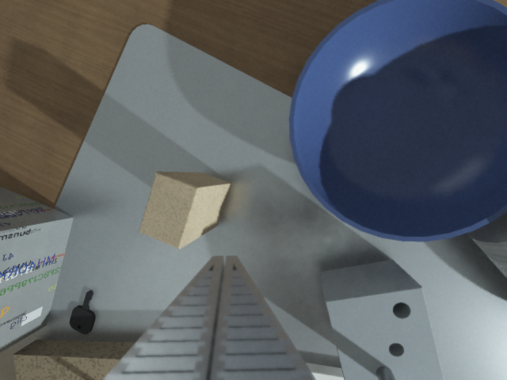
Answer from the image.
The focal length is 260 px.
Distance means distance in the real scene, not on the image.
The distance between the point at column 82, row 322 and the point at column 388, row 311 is 27.2 centimetres.
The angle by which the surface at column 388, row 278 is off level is 90°.
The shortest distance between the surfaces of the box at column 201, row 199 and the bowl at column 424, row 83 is 5.6 centimetres.
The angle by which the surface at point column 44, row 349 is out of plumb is 0°.
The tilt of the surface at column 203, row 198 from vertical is 0°.
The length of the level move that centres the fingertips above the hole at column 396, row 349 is 11.2 centimetres.
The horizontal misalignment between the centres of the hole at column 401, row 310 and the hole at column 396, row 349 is 2.5 centimetres.
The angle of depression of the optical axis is 79°.
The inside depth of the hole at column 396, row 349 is 0.9 centimetres.
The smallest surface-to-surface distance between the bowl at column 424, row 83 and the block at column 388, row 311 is 2.6 centimetres.
